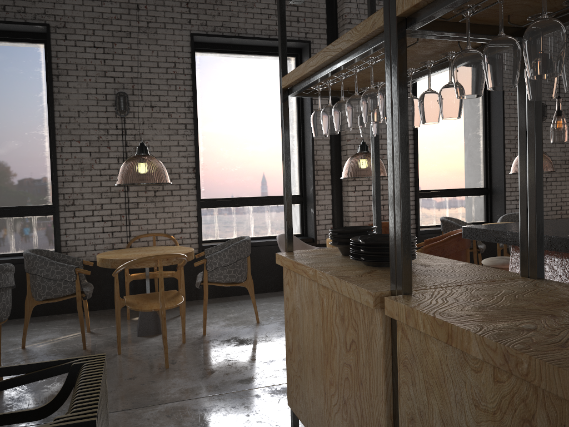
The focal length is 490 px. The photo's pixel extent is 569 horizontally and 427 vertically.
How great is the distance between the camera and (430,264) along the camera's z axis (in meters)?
2.26

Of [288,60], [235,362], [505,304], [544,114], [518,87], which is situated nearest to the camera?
[505,304]

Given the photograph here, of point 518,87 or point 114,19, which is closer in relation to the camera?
point 518,87

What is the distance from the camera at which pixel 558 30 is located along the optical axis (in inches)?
47.2

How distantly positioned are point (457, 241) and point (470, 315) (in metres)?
3.74

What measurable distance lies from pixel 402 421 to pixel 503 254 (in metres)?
6.83

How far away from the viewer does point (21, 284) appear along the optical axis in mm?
5620

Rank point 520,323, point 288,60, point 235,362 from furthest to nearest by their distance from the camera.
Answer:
1. point 288,60
2. point 235,362
3. point 520,323

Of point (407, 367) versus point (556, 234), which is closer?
point (407, 367)

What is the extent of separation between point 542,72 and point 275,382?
9.62 feet

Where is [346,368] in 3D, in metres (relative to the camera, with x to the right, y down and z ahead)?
(0.26, 0.69, 2.05)

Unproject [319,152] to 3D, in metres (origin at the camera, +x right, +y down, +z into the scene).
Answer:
(0.48, -0.70, 6.77)

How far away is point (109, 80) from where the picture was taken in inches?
232

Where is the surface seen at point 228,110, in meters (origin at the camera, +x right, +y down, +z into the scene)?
(-0.76, -1.25, 6.66)

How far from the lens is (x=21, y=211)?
229 inches

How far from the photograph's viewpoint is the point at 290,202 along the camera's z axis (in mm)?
2828

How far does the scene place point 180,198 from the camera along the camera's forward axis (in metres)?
6.20

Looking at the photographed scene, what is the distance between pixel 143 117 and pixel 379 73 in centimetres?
419

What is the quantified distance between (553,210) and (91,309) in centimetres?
717

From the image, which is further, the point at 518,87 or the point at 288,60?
the point at 288,60

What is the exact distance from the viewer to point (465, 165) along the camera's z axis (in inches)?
311

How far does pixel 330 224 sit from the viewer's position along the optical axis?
685 centimetres

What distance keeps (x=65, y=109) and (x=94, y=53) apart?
0.75 m
